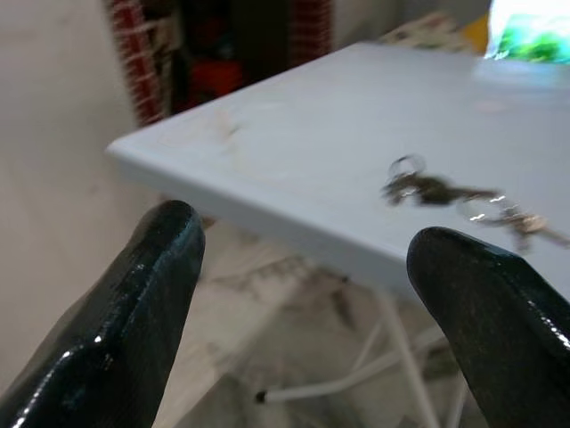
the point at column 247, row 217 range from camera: 13.6 in
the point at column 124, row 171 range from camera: 17.3 in
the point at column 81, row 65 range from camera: 31.7 in
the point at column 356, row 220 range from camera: 12.0 in
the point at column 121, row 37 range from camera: 32.4 in
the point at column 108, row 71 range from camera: 32.8 in
